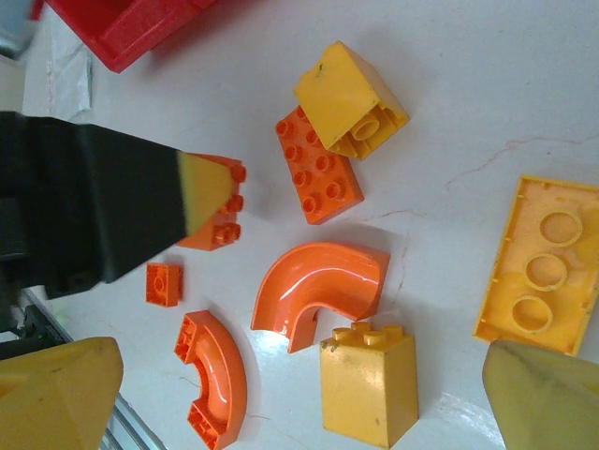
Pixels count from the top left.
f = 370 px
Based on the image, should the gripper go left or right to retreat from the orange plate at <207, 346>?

right

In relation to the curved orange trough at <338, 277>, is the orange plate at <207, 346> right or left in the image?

left

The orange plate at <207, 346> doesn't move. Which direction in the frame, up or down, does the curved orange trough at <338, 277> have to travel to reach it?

down

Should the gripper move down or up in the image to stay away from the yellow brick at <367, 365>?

up

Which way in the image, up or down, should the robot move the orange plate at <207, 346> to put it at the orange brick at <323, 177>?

up

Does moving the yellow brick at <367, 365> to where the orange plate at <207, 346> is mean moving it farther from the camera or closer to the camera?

farther

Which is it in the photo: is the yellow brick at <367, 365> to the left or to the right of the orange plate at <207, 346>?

right

